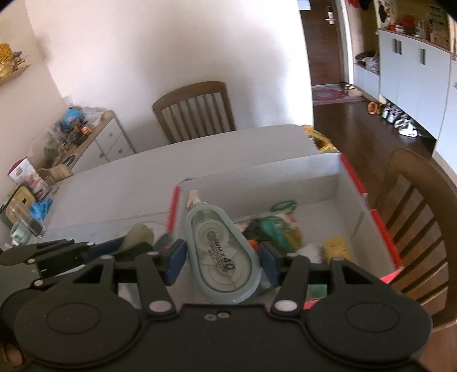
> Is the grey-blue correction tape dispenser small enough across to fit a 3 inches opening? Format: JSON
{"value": true}
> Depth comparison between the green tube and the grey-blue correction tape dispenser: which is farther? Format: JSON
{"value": "green tube"}
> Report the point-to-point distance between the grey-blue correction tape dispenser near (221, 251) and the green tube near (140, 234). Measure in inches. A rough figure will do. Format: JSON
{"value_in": 4}
